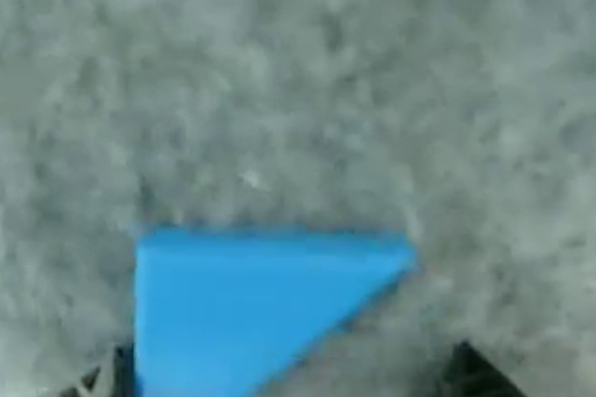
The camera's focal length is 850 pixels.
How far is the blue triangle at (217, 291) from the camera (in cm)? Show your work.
Actual span ≈ 2.3 cm
Opposite edges: (167, 230), (282, 369)
Span in the image = √((282 − 167)² + (369 − 230)²) = 180 px
Distance from the camera = focal length × actual span ÷ span in the image = 850 × 2.3 ÷ 180 = 10.9 cm
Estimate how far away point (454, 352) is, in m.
0.113
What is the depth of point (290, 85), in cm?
10.2
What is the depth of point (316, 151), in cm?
10.4
